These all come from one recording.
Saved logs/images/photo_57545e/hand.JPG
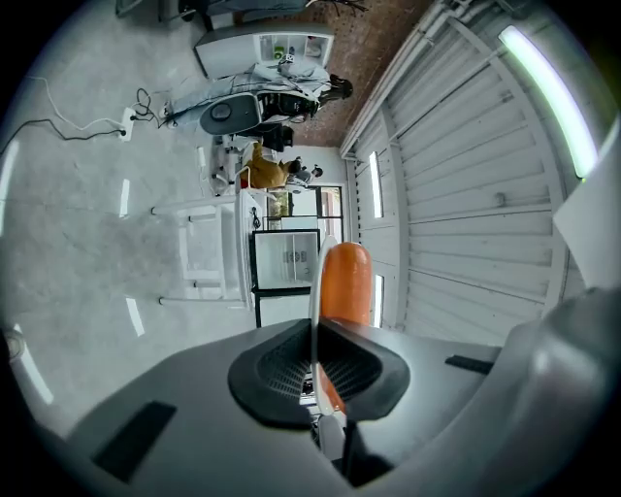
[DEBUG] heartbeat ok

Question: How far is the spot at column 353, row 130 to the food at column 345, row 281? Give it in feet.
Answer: 12

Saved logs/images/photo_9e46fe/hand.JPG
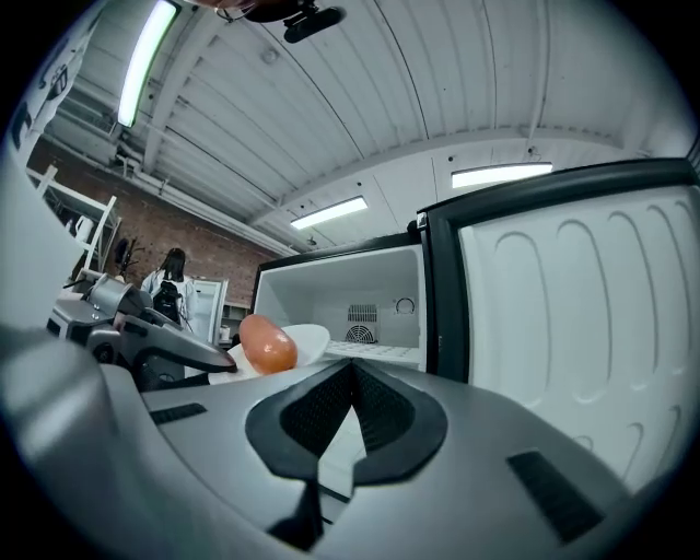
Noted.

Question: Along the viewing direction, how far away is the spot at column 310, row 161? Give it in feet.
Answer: 5

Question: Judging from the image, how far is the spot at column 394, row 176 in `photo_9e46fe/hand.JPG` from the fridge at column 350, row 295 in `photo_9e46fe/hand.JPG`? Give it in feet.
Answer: 6

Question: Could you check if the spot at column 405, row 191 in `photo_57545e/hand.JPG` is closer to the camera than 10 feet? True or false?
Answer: true

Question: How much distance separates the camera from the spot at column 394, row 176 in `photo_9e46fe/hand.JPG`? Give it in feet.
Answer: 6

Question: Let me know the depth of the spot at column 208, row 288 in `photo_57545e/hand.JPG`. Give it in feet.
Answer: 5

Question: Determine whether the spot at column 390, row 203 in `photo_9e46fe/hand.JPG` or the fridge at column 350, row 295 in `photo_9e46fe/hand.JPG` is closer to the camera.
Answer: fridge at column 350, row 295 in `photo_9e46fe/hand.JPG`

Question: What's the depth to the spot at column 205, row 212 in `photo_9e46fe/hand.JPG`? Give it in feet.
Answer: 6

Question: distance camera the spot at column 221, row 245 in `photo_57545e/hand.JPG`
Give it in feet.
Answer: 3

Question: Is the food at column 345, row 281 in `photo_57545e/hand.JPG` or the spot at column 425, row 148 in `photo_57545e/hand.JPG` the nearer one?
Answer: food at column 345, row 281 in `photo_57545e/hand.JPG`

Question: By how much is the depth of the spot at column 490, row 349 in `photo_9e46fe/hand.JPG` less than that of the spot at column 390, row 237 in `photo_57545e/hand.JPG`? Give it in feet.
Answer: 8

